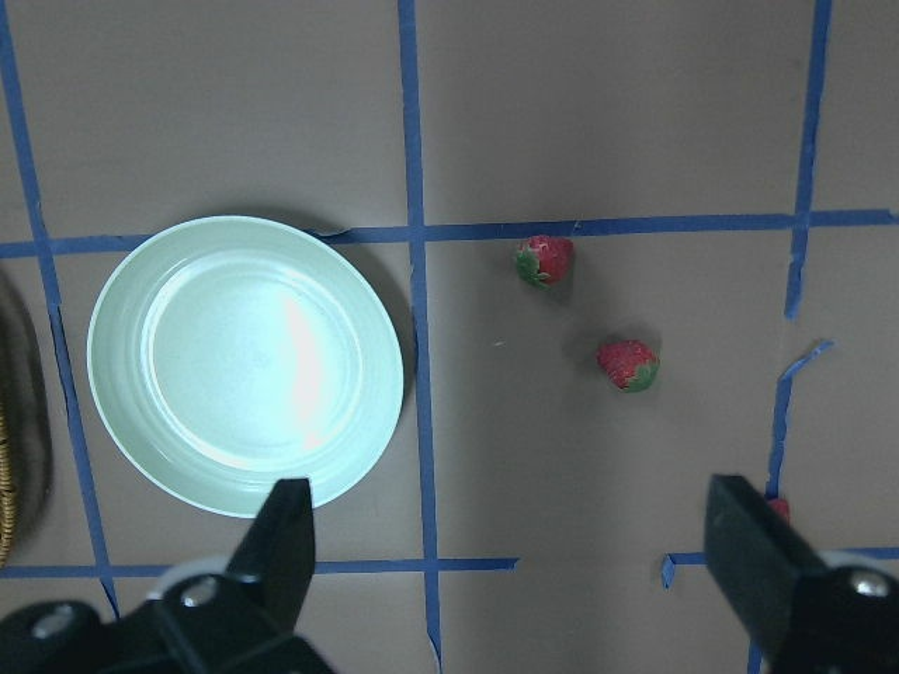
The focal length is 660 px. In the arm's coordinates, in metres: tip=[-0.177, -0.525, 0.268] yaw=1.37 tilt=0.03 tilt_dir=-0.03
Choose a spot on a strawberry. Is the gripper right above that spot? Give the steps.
Strawberry: at (544, 256)
Spot straight below the gripper: (486, 299)
Offset right in the image ~ 0.034 m
Offset up in the image ~ 0.030 m
Image right, in the arm's axes = (cos(yaw), sin(yaw)) = (cos(1.37), sin(1.37)) = (0.199, 0.980)
Image up, in the arm's axes = (-sin(yaw), cos(yaw)) = (-0.980, 0.199)
Move = offset right * image right + offset up * image up = 0.034 * (0.199, 0.980) + 0.030 * (-0.980, 0.199) = (-0.023, 0.039) m
Target = tip + move = (-0.177, -0.525) + (-0.023, 0.039) = (-0.200, -0.486) m
Distance to move = sqrt((-0.023)**2 + 0.039**2) = 0.045 m
Lined up (within 0.02 m)? 0.045 >= 0.02, so no
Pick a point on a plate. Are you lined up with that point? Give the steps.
Plate: at (245, 364)
Spot straight below the gripper: (486, 299)
Offset right in the image ~ -0.156 m
Offset up in the image ~ -0.041 m
Image right, in the arm's axes = (cos(yaw), sin(yaw)) = (cos(1.37), sin(1.37)) = (0.199, 0.980)
Image up, in the arm's axes = (-sin(yaw), cos(yaw)) = (-0.980, 0.199)
Move = offset right * image right + offset up * image up = -0.156 * (0.199, 0.980) + (-0.041) * (-0.980, 0.199) = (0.009, -0.161) m
Target = tip + move = (-0.177, -0.525) + (0.009, -0.161) = (-0.168, -0.686) m
Distance to move = sqrt(0.009**2 + (-0.161)**2) = 0.161 m
Lined up (within 0.02 m)? 0.161 >= 0.02, so no
